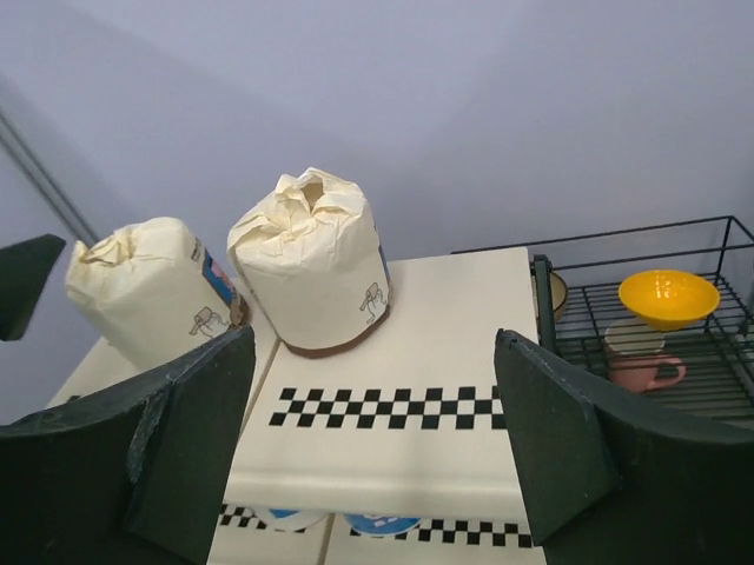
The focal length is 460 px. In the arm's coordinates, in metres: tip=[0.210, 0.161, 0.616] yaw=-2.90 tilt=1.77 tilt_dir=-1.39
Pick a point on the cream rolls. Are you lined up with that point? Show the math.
Cream rolls: pixel (147, 288)
Going straight down, the gripper lands at: (463, 555)
Gap right in the picture ≈ -0.206 m
Gap up in the picture ≈ 0.173 m
Picture right, in the arm's axes = (cos(yaw), sin(yaw)) = (cos(-2.90), sin(-2.90)) = (-0.971, -0.239)
Picture up, in the arm's axes = (-sin(yaw), cos(yaw)) = (0.239, -0.971)
Move = gap right · picture right + gap up · picture up = -0.206 · (-0.971, -0.239) + 0.173 · (0.239, -0.971) = (0.241, -0.119) m
Target = tip + move = (0.210, 0.161) + (0.241, -0.119) = (0.451, 0.042) m
Length of the move = √(0.241² + (-0.119)²) = 0.269 m
Lined up (within 0.02 m)? 0.269 ≥ 0.02, so no
